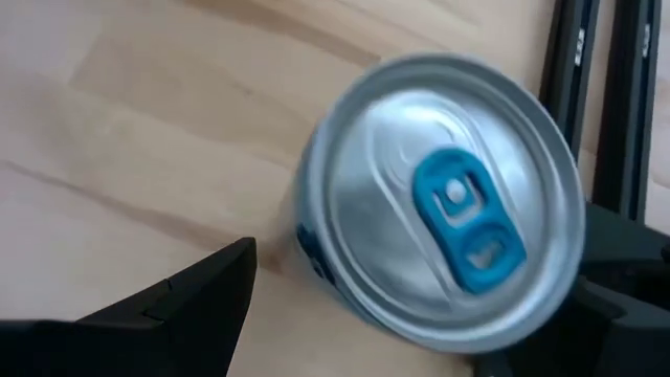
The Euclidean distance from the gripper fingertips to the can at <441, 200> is 5.4 centimeters.
